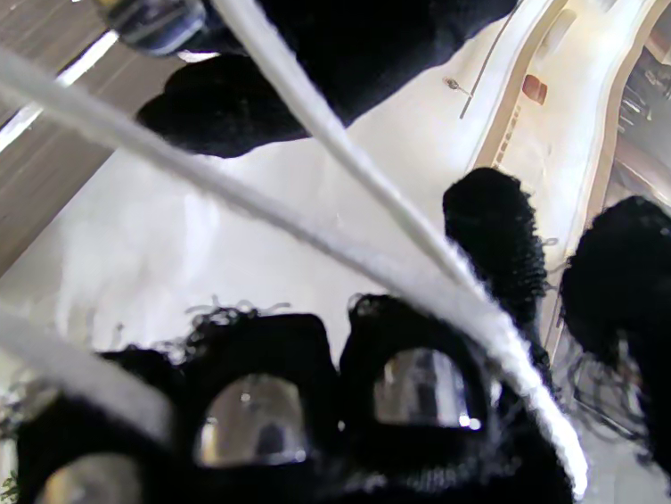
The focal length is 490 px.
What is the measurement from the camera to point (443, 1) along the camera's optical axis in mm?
112

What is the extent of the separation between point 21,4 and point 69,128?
0.131m

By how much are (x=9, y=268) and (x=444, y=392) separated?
44.9cm

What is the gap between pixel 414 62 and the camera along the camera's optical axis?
0.120m

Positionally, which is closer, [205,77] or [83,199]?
[205,77]

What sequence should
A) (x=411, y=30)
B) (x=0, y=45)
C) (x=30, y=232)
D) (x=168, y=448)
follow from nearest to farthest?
(x=168, y=448), (x=411, y=30), (x=0, y=45), (x=30, y=232)

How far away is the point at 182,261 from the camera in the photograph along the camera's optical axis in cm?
46.8

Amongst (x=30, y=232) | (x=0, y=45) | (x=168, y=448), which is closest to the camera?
(x=168, y=448)

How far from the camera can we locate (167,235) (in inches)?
18.44

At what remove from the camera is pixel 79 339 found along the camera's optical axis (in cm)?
42.1

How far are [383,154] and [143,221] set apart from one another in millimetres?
275

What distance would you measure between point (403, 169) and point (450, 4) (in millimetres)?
475

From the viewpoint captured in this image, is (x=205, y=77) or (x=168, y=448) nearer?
(x=168, y=448)

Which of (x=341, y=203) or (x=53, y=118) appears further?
(x=341, y=203)

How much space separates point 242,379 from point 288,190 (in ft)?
1.522

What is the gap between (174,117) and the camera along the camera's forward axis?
13.7cm

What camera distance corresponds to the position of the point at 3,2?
222mm

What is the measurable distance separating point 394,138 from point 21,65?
15.77 inches

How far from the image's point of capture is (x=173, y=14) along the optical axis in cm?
10.4

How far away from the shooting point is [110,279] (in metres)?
0.441

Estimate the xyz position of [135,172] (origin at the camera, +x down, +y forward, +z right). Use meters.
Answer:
(-0.075, 0.469, -0.191)

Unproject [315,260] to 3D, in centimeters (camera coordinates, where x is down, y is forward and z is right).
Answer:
(1.0, 51.4, -2.1)

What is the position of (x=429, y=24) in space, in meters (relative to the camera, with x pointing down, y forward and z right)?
(-0.053, 0.115, 0.022)
